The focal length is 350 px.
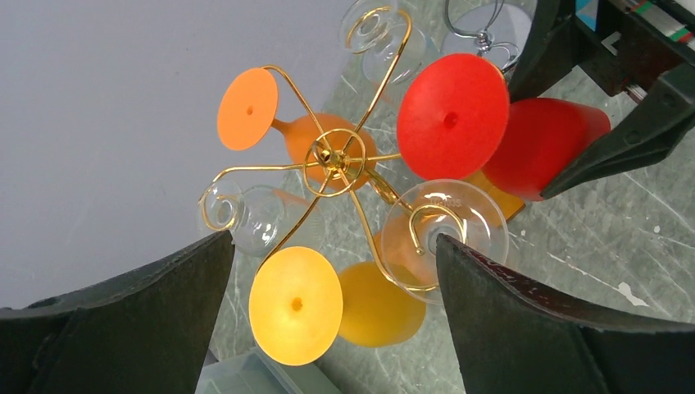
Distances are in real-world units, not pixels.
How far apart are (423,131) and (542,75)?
125mm

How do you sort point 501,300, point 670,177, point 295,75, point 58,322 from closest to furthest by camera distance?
point 58,322, point 501,300, point 670,177, point 295,75

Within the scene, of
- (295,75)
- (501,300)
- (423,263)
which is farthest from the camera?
(295,75)

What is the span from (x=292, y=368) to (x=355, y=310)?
1.011ft

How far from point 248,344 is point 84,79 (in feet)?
1.701

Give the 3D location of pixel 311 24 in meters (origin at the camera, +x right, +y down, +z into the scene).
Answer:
(-0.064, -0.314, 0.633)

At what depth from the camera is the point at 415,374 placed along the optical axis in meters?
0.515

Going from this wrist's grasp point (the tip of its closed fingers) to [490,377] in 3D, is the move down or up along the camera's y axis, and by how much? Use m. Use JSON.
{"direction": "down", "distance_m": 0.030}

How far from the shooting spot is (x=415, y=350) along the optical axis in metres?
0.522

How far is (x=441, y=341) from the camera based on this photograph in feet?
1.663

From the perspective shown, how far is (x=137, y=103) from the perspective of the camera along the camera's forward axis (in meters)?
0.497

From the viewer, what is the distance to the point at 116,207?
0.544 metres

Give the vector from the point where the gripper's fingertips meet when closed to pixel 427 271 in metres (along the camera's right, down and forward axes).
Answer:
(0.053, 0.024, 0.054)

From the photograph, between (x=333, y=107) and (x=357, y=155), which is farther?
(x=333, y=107)

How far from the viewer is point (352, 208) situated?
63.9cm

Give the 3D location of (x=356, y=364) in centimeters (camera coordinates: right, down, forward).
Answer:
(1.5, 26.4, 56.4)

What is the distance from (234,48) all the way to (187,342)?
546 mm

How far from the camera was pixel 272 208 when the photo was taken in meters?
0.333

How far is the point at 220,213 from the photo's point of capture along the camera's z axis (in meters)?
0.297

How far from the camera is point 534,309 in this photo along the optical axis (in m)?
0.074

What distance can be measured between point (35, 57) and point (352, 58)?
504 mm

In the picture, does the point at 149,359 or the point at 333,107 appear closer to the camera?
the point at 149,359

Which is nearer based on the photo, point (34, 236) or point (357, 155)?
point (357, 155)

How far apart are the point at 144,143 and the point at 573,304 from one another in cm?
58.6

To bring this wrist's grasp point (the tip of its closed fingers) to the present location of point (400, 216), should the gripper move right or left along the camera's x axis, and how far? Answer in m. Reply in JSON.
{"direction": "right", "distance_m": 0.039}

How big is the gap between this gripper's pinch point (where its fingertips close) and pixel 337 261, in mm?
488

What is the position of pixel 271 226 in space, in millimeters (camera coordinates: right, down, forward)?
(-70, 26, 329)
